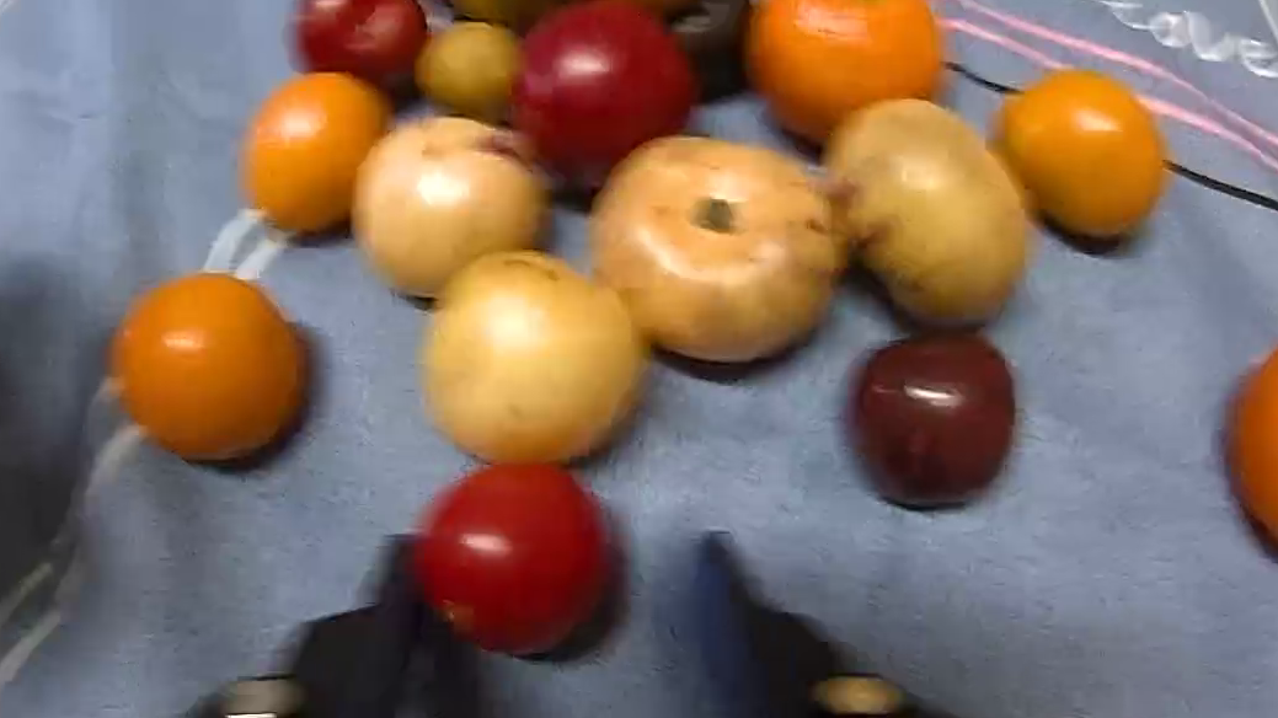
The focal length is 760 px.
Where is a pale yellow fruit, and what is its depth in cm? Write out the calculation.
Position in the image: (534, 355)
Opposite edges: (422, 357), (643, 357)
Span in pixels = 643 - 422 = 221 px
Physical span ≈ 3.7 cm
Distance from the camera = focal length · physical span / span in pixels = 760 · 3.7 / 221 = 12.7 cm
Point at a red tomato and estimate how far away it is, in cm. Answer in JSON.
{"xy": [513, 556], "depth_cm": 10.8}
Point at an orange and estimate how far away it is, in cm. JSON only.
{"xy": [841, 33], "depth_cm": 14.0}
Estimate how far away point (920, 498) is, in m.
0.12
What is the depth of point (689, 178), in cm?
13.5
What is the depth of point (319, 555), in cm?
13.6
